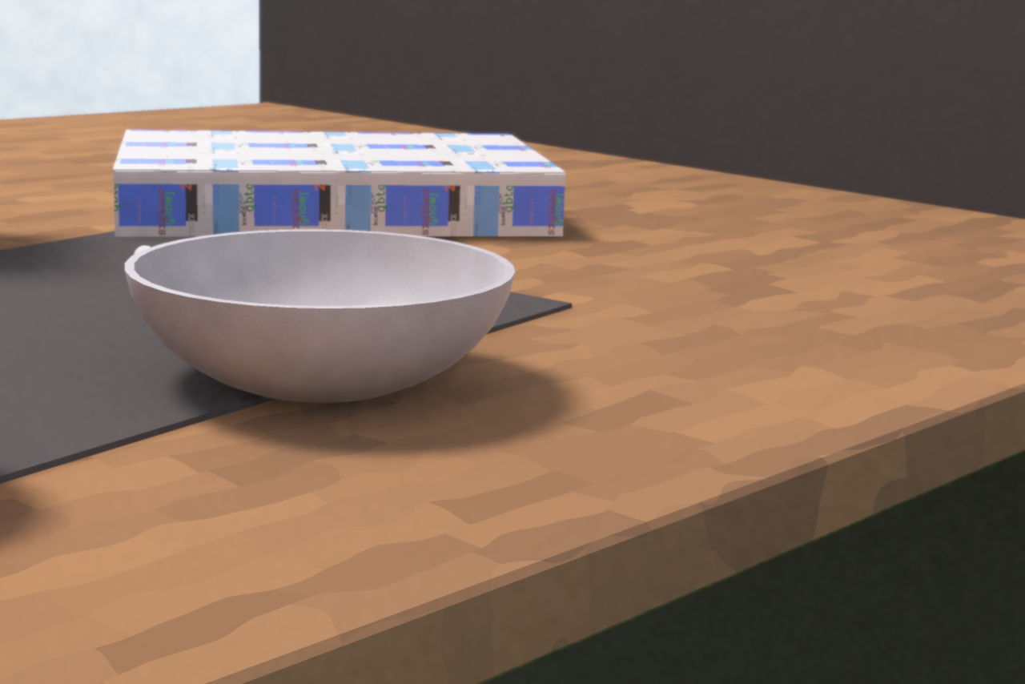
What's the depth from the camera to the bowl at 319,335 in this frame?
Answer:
0.50m
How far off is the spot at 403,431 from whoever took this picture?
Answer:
0.52m
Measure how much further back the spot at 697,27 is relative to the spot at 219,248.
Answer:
0.51m
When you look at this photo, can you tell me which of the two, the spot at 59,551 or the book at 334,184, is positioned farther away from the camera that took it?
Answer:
the book at 334,184
